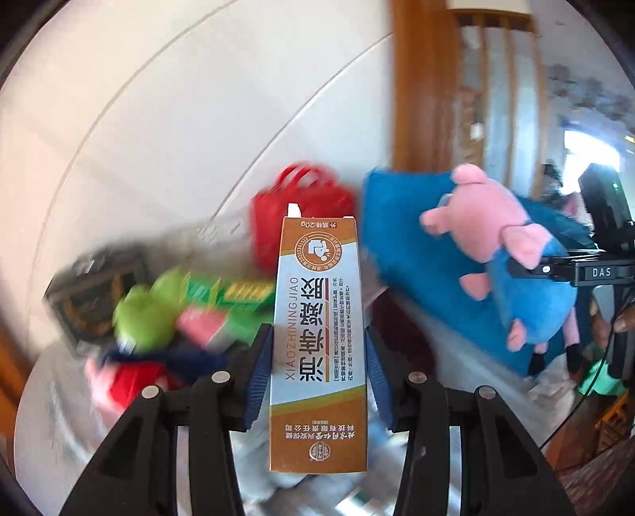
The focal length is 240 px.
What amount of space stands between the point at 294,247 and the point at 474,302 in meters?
0.407

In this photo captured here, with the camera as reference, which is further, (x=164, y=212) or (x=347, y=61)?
(x=347, y=61)

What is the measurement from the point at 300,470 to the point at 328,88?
35.11 inches

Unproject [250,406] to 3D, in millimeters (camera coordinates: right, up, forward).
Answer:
(-22, -45, 68)

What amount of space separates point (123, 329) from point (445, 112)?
1.382 meters

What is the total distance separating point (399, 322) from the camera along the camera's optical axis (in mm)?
403

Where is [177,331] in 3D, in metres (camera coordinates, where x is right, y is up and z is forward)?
(-0.276, -0.124, 0.415)

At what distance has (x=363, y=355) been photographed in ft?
0.344

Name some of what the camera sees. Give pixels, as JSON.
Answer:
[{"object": "red case", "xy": [303, 200]}]

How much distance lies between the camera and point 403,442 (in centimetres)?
28.2

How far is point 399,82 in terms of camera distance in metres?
0.697

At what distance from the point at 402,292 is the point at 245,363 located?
1.827 ft

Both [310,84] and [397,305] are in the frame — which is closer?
[397,305]

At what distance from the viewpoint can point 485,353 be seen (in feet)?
1.364

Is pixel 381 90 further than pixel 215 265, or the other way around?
pixel 381 90

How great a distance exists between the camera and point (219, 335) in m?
0.387

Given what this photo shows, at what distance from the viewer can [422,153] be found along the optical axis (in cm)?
89.3

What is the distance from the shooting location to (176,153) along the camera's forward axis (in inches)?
18.65
